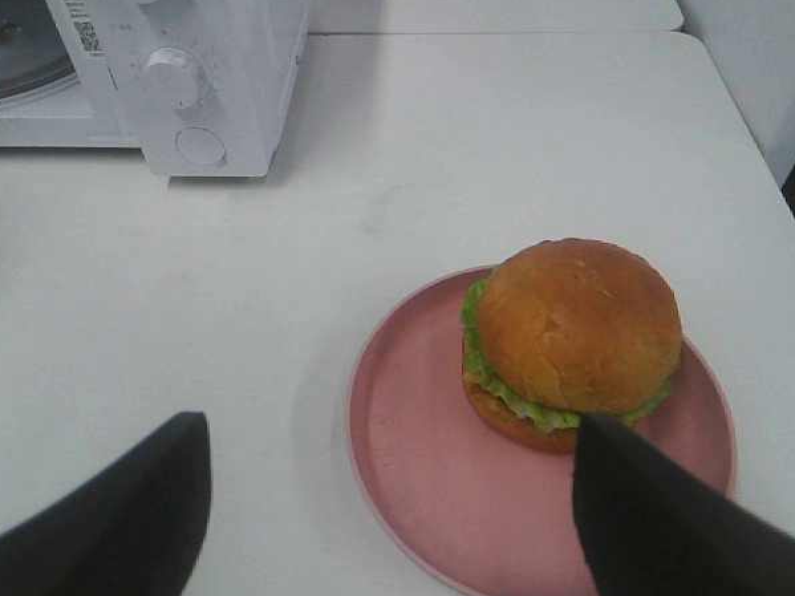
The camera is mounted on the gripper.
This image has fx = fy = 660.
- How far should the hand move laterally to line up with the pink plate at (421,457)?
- 2.0 cm right
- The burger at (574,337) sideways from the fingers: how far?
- 8.6 cm right
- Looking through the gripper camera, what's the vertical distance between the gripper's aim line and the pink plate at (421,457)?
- 15.3 cm down
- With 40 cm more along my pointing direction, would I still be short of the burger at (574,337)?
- no
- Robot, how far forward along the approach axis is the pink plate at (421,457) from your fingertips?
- approx. 21.4 cm
